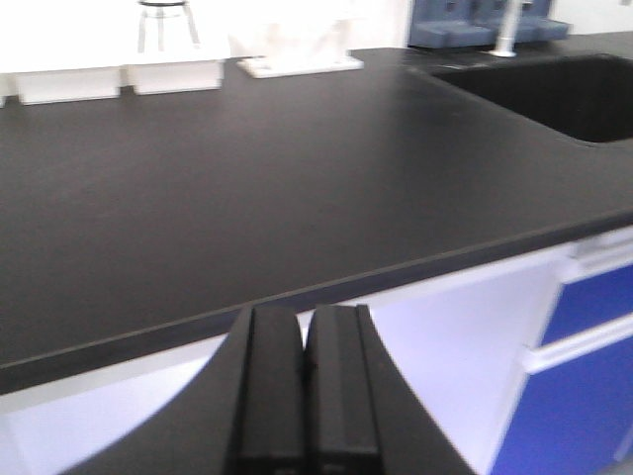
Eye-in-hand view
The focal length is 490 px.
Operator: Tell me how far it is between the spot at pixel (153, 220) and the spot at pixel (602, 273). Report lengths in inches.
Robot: ~20.4 in
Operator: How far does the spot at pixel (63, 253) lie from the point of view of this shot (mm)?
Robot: ~417 mm
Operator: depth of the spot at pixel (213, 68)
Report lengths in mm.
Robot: ~788 mm
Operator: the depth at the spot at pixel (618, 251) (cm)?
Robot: ~57.5 cm
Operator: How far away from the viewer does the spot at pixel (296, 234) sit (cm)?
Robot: ~45.2 cm
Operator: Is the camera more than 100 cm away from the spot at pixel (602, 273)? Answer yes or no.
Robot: No
